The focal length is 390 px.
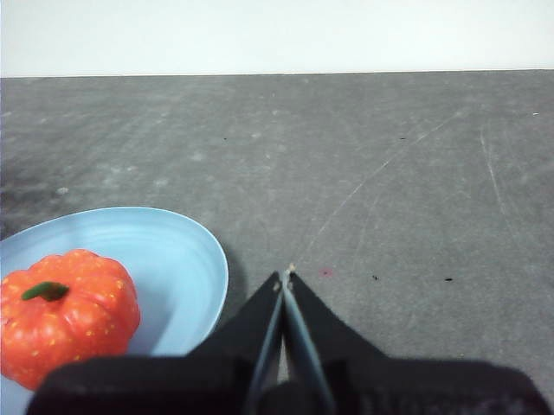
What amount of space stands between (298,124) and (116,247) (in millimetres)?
302

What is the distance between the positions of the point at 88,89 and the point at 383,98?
0.513 m

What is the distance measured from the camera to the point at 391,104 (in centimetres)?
58.6

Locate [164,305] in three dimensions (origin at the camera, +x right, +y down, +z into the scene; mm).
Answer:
(-85, 70, 277)

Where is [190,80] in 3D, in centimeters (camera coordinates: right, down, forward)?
(-17.2, -23.3, 72.4)

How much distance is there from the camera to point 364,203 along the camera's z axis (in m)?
0.373

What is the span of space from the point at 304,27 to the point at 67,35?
17.43 inches

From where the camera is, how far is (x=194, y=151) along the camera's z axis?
1.574 ft

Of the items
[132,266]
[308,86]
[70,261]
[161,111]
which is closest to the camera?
[70,261]

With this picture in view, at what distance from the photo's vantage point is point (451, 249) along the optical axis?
0.315 metres

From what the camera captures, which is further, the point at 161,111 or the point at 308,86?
the point at 308,86

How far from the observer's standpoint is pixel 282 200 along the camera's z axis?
38.5cm

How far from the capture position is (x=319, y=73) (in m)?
0.734

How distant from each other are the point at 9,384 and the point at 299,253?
0.677 feet

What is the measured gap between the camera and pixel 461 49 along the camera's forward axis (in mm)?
688

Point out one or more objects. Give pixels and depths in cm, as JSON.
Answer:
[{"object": "blue plate", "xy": [164, 252], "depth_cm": 31.9}, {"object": "pumpkin", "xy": [67, 307], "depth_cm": 20.7}]

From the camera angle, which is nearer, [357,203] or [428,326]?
[428,326]

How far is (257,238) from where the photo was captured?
1.110ft
